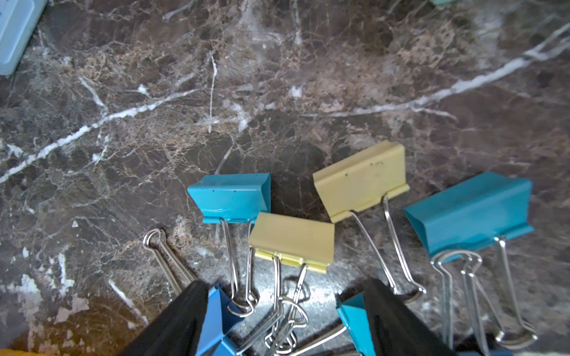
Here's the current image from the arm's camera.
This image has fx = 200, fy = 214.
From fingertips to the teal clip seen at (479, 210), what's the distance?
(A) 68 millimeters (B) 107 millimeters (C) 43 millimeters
(B) 107 millimeters
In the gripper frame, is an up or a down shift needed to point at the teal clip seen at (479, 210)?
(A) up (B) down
(A) up
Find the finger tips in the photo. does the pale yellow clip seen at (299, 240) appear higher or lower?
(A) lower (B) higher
(B) higher
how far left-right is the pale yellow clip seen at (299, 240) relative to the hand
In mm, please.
Right 9 millimeters
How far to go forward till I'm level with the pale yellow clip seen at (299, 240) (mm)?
29 millimeters
